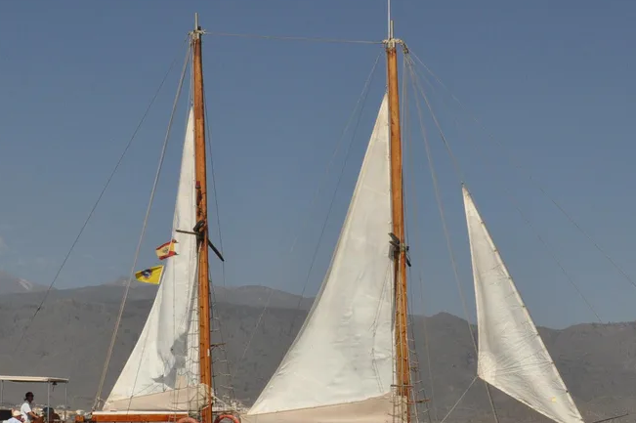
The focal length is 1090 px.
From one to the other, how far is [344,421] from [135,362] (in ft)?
24.3

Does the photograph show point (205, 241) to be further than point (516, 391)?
Yes

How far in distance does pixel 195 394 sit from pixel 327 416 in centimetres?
490

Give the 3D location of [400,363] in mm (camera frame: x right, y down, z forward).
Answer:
(2687, 4989, 35584)

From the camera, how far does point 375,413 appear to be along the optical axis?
35188 millimetres

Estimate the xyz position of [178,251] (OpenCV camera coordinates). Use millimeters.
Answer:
(-4788, 1382, 37606)

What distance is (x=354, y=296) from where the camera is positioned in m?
35.6

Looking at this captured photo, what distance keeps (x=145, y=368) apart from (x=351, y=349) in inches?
279

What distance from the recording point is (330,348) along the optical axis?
115 ft

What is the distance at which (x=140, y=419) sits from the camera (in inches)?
1419

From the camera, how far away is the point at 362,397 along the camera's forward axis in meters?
35.2

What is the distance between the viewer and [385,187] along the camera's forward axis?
119 ft

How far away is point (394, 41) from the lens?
1487 inches

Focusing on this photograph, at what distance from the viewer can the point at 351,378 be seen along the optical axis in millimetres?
35221

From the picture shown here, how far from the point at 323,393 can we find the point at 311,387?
1.50ft

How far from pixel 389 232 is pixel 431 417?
637 cm

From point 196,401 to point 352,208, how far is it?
8.43 m

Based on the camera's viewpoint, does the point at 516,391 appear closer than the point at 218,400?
Yes

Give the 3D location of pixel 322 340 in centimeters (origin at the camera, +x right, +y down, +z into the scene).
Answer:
(16, 416, 3517)

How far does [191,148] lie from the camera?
3775cm
